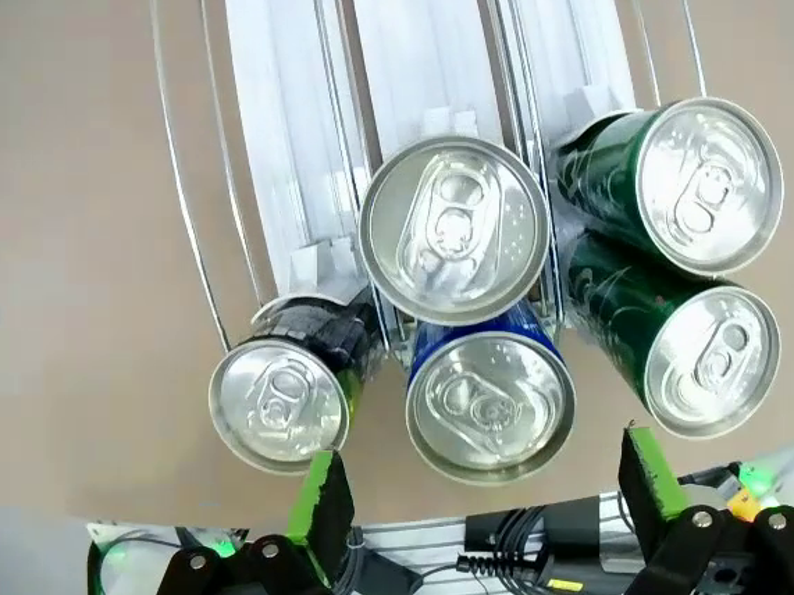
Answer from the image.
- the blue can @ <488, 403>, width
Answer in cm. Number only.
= 5.1
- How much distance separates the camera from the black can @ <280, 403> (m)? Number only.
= 0.163
